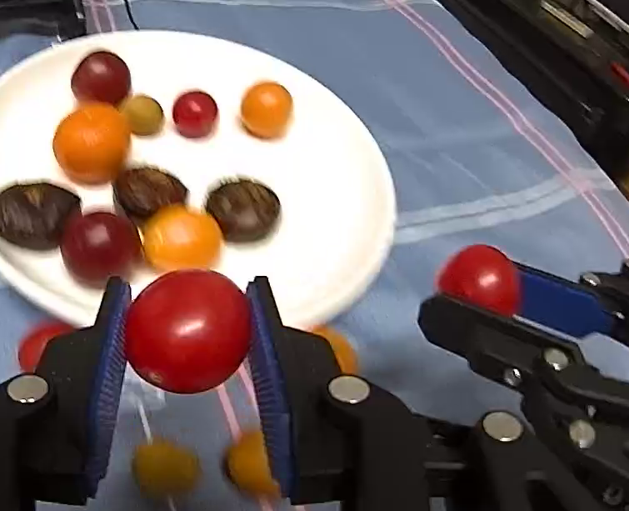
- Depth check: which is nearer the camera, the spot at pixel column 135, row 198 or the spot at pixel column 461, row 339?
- the spot at pixel column 461, row 339
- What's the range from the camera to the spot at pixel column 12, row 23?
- 35.7 cm
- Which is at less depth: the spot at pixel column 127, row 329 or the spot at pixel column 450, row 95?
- the spot at pixel column 127, row 329
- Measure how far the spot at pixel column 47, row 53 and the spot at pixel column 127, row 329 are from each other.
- 27.3 cm
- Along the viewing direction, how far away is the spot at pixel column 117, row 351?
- 10.0 cm
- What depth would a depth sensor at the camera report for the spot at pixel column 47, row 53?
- 29.2 cm
